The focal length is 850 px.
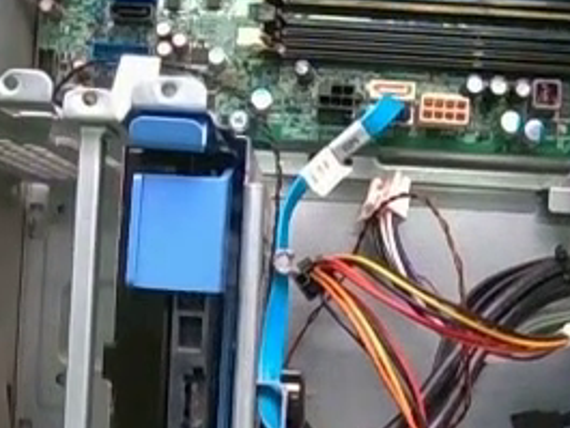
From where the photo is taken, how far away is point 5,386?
327 mm

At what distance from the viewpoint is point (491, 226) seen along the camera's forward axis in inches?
13.59

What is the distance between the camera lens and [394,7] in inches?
13.24

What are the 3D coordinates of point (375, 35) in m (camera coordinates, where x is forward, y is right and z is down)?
(0.336, 0.035, -0.069)

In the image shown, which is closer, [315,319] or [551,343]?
[551,343]

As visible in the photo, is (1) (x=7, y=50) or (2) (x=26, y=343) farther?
(2) (x=26, y=343)

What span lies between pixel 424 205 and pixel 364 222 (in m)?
0.026

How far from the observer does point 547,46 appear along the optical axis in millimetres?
333

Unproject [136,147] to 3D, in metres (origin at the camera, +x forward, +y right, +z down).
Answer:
(0.200, -0.034, -0.015)

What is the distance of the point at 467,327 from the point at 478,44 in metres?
0.121

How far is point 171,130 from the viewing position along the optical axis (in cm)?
19.2

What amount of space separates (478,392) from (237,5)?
184 millimetres

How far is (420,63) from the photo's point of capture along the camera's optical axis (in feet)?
1.097

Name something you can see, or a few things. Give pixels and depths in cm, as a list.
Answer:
- disk (181, 381): 19.7 cm

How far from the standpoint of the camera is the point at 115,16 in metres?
0.338

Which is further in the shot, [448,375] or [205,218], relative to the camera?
[448,375]

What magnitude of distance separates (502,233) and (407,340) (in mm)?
59

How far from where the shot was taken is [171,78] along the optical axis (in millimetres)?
197
